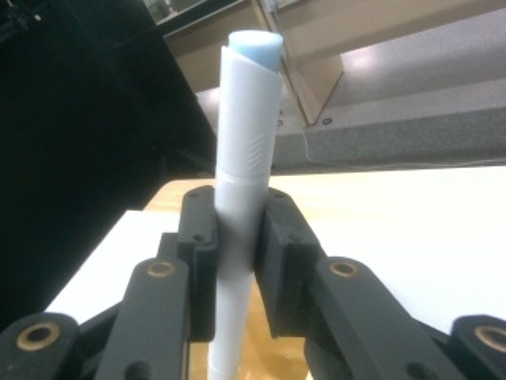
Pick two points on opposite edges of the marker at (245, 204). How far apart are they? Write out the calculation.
Actual size ≈ 1.3 cm
Edges: (214, 203), (263, 206)
Size in pixels = √((263 − 214)² + (206 − 203)²) = 49 px
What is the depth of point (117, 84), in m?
1.320
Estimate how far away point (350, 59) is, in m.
2.174
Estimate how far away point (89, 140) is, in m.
1.321
